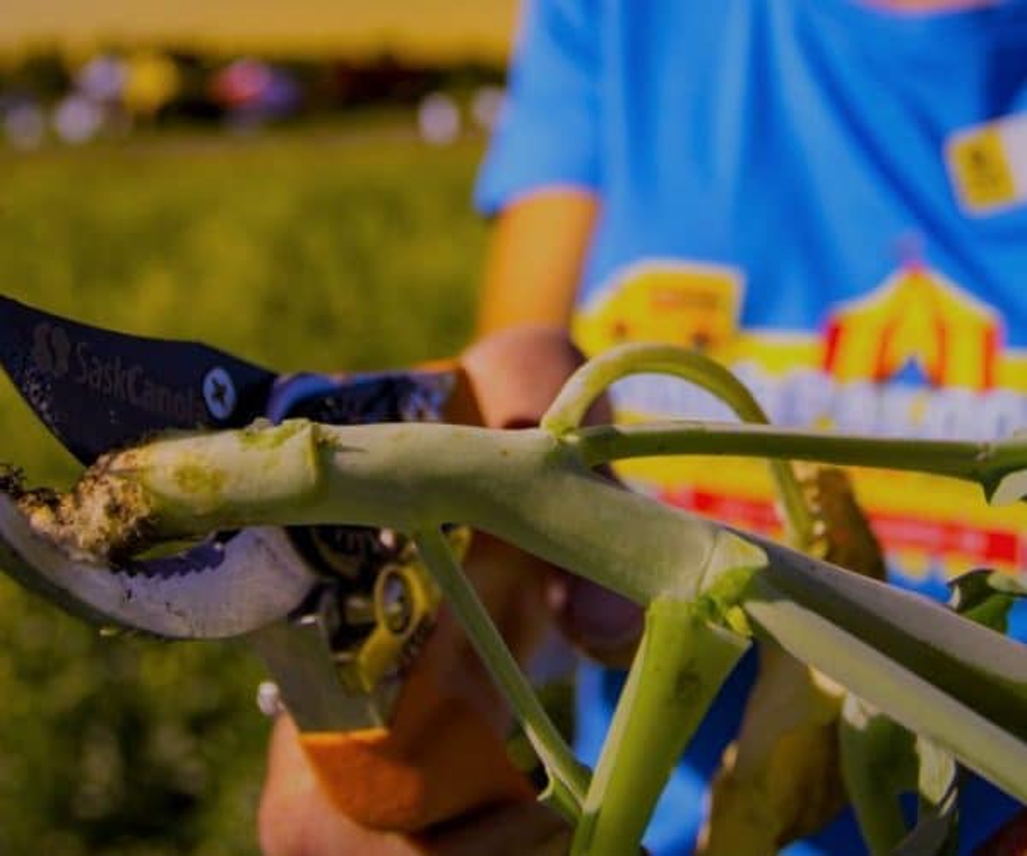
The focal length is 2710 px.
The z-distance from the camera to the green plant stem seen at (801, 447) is 0.503 m.
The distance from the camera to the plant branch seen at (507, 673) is 0.495 m.
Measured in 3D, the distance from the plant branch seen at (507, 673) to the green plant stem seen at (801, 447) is 0.069 m.
